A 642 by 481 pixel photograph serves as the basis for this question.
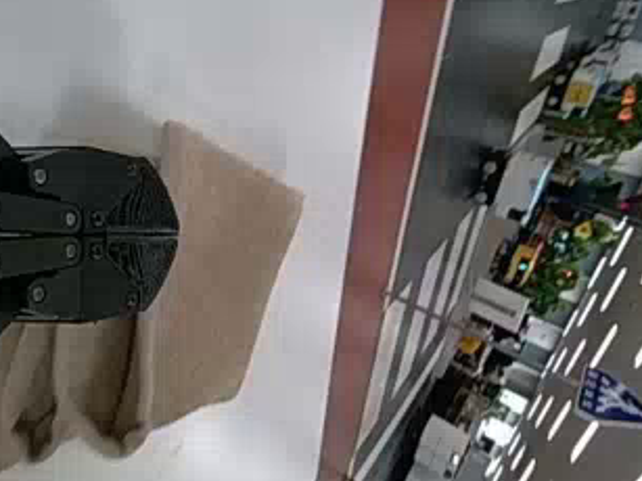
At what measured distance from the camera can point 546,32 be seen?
18.582 feet

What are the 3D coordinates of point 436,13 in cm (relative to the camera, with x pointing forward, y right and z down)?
(255.4, 65.9, -130.2)

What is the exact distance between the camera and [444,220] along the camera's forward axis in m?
4.726

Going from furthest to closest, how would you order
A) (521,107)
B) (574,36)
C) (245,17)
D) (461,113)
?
(574,36) > (521,107) > (461,113) > (245,17)

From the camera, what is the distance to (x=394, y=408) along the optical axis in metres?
6.365

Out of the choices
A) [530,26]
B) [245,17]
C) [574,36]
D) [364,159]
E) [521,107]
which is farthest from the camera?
[574,36]

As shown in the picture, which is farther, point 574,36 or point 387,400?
point 574,36

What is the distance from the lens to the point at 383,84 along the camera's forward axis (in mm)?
2327

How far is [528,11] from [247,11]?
5.137 meters

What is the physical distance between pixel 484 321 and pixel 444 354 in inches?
40.22

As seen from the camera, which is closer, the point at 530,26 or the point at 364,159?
the point at 364,159

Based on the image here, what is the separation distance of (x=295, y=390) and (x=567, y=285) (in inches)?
437.79

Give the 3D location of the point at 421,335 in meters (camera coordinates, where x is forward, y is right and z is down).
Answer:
(6.043, 1.340, 1.271)

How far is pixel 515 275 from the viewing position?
8871 millimetres

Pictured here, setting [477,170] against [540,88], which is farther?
[540,88]

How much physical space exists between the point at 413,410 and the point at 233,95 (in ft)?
28.320

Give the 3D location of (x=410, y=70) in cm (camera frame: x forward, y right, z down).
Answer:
(255.2, 51.2, -97.1)

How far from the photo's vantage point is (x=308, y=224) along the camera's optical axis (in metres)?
0.487

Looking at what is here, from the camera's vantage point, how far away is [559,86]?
7.741m

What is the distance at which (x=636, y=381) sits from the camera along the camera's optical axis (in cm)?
605.1

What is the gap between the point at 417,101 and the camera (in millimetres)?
2819

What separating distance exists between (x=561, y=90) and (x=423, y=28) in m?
6.522

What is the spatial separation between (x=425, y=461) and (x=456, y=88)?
697.7cm
